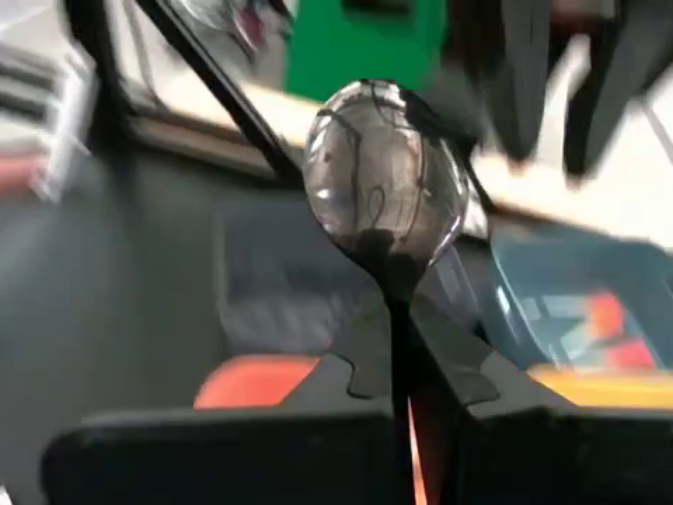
Measure the straight-line distance from the surface at 211,314 to the dark spoon @ 383,178. Use a full sentence.
Answer: The 3D distance between the surface at 211,314 and the dark spoon @ 383,178 comes to 343 millimeters.
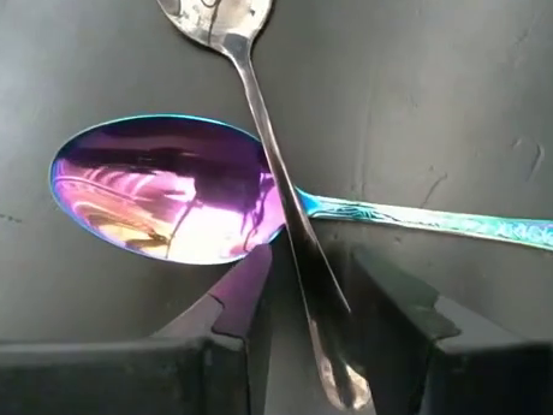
Measure the straight-line distance from the surface at 480,83 to the silver spoon @ 236,39. Use a full sentence.
Answer: The 3D distance between the surface at 480,83 and the silver spoon @ 236,39 comes to 81 millimeters.
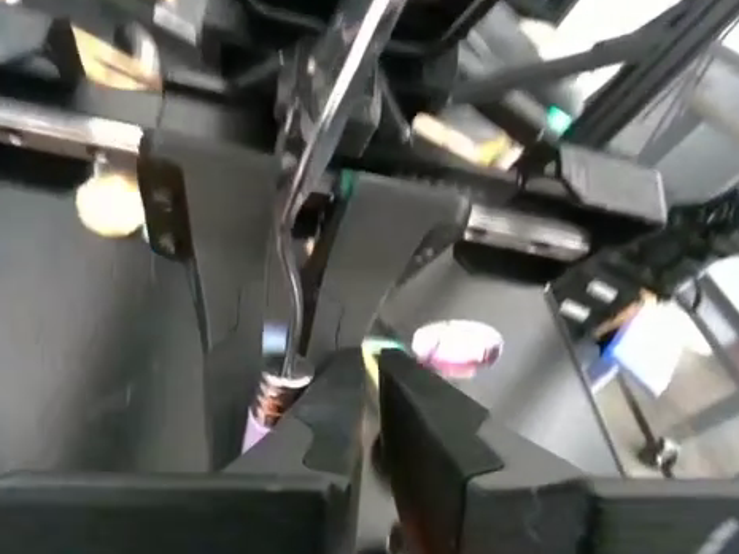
Measure the straight-line distance from the surface at 698,405 to the surface at 102,364. Use a full sentence.
Answer: The 3D distance between the surface at 698,405 and the surface at 102,364 comes to 2637 millimeters.
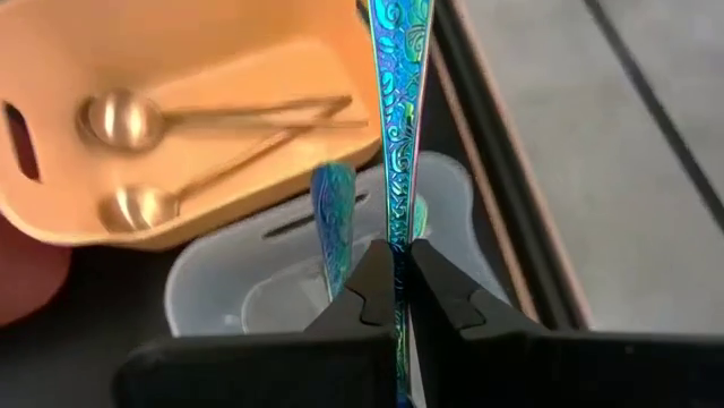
Measure the straight-line distance from the surface at 361,154 to the surface at 429,294. Use a full sentence.
Answer: The 3D distance between the surface at 361,154 and the surface at 429,294 comes to 156 millimeters.
